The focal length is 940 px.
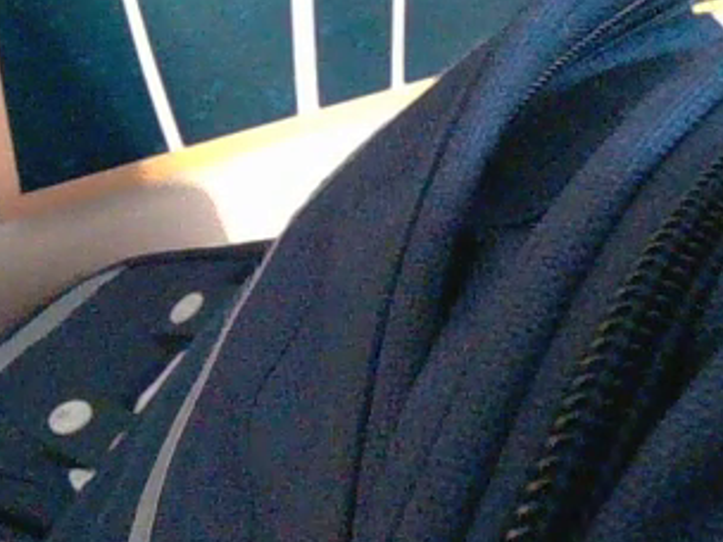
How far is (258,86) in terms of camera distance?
0.435 metres

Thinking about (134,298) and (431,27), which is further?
(431,27)

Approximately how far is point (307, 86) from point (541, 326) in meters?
0.384

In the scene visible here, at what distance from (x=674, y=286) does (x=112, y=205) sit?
0.368 metres

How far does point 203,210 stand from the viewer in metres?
0.454

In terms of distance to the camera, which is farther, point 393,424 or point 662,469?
point 393,424

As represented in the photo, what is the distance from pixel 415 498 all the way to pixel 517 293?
0.070ft

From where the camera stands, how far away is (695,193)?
0.085 m

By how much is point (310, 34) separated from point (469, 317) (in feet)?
1.199

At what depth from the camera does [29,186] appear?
38.9 cm

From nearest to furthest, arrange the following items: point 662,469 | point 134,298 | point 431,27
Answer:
point 662,469 < point 134,298 < point 431,27

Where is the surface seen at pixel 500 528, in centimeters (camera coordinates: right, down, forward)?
(1.1, 2.0, 7.2)

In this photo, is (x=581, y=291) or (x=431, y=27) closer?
(x=581, y=291)

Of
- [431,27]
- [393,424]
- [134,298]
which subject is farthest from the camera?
[431,27]

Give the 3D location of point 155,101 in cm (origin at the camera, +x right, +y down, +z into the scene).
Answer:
(-8.8, -7.2, 40.5)

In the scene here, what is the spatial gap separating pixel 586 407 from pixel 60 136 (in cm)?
34.8

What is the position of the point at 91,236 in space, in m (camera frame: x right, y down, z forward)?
(-0.121, -0.015, 0.421)

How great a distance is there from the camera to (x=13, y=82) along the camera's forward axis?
14.19 inches

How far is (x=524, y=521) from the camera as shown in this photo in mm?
71

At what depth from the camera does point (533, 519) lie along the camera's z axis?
0.071 meters

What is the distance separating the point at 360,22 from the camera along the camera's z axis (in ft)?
1.480

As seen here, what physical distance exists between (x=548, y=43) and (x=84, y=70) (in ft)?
0.992

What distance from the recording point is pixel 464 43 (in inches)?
19.80
